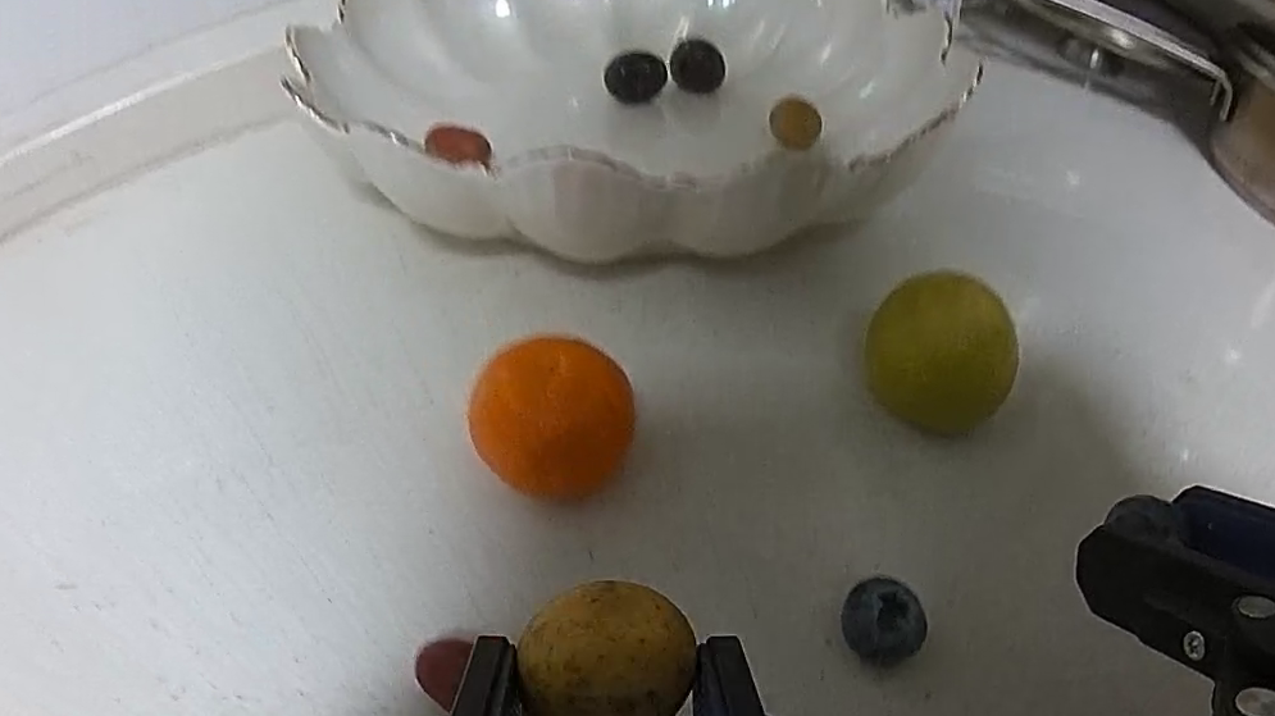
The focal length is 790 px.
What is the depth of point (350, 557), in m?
0.208
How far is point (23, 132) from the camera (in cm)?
30.7
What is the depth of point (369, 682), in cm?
18.5
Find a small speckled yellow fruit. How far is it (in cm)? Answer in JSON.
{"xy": [606, 662], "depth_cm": 10.6}
